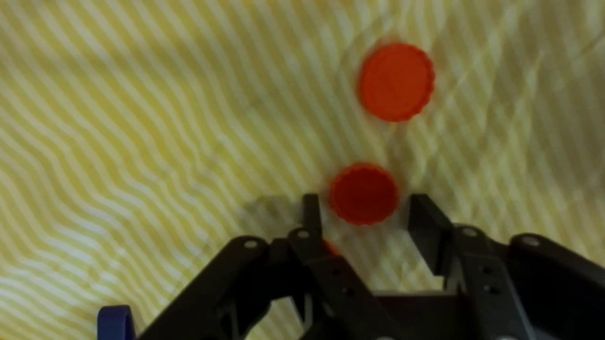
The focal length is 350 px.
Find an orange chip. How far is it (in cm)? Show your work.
Location: (363, 193)
Edges: (339, 216), (389, 173)
Apparent size = √((389 - 339)² + (216 - 173)²) = 66 px
Real size ≈ 2.9 cm
Depth = focal length × real size / apparent size = 350 × 2.9 / 66 = 15.4 cm
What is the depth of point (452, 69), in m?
0.138
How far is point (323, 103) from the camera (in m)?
0.142
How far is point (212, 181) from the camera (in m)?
0.151
